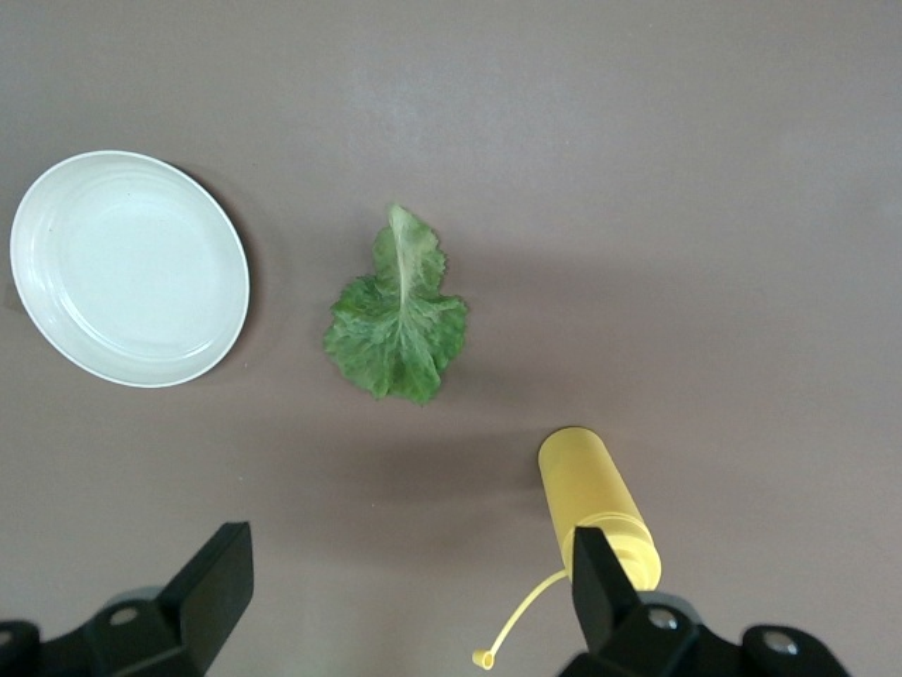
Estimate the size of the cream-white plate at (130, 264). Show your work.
Real span ≈ 19.9 cm
Edges: (39, 178), (220, 359)
Apparent span = √((220 − 39)² + (359 − 178)²) = 256 px
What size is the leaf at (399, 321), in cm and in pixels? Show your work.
Real span ≈ 14.0 cm
Edges: (362, 386), (441, 251)
Apparent span = √((441 − 362)² + (386 − 251)²) = 156 px
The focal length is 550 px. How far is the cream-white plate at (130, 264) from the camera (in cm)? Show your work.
Distance = focal length × real span / apparent span = 550 × 19.9 / 256 = 42.8 cm
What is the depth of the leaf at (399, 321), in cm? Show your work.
Distance = focal length × real span / apparent span = 550 × 14.0 / 156 = 49.4 cm
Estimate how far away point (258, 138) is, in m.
0.442
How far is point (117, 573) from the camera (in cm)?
56.4
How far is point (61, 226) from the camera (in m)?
0.453
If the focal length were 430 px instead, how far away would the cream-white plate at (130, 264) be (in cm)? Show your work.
Distance = focal length × real span / apparent span = 430 × 19.9 / 256 = 33.4 cm
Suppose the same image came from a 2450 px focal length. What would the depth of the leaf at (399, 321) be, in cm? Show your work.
Distance = focal length × real span / apparent span = 2450 × 14.0 / 156 = 219.9 cm
